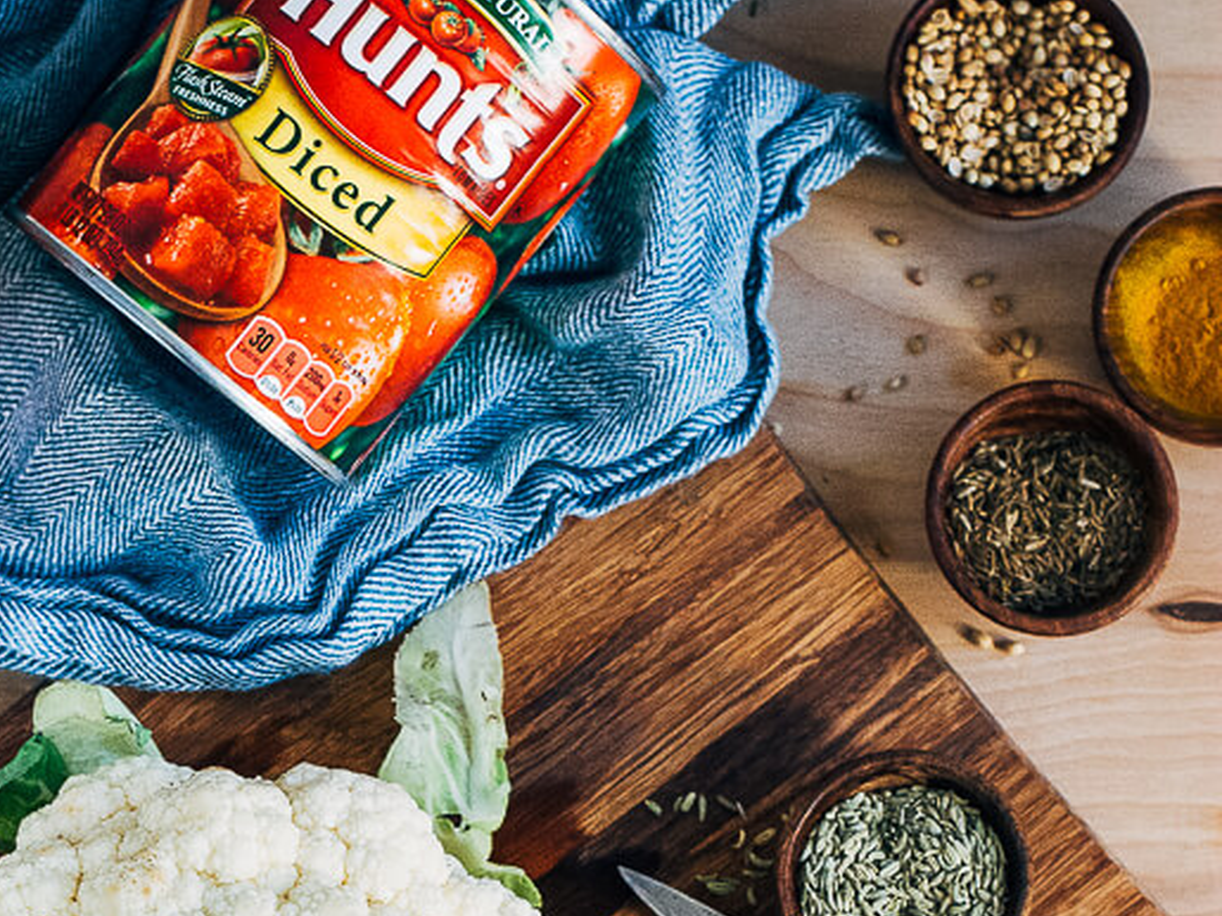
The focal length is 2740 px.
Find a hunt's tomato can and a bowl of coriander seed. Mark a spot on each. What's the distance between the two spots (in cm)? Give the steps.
Hunt's tomato can: pixel (338, 148), depth ≈ 61.2 cm
Bowl of coriander seed: pixel (1016, 88), depth ≈ 66.9 cm
Difference in the image plane ≈ 16.8 cm
Depth difference = 66.9 − 61.2 = 5.7 cm
Total distance = √(difference in the image plane² + depth difference²) = √(16.8² + 5.7²) = 17.7 cm
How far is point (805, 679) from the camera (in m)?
0.68
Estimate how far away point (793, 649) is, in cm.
67.6
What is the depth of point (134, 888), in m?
0.61
